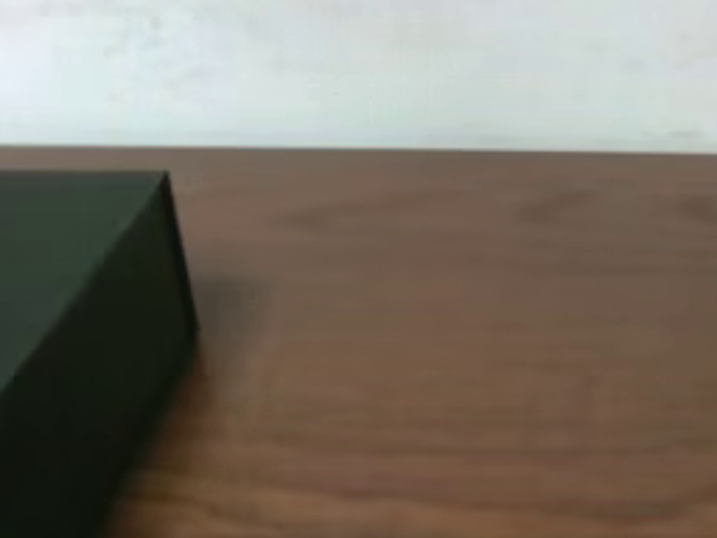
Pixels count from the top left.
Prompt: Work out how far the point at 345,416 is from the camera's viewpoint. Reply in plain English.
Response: Somewhere near 14.7 in.

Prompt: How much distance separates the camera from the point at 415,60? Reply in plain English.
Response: About 23.3 in from the camera.

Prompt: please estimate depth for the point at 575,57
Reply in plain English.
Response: Maybe 22.4 in.

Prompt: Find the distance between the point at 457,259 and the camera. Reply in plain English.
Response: Close to 18.9 in.

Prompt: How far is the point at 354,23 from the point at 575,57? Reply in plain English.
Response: Around 5.5 in, point to point.

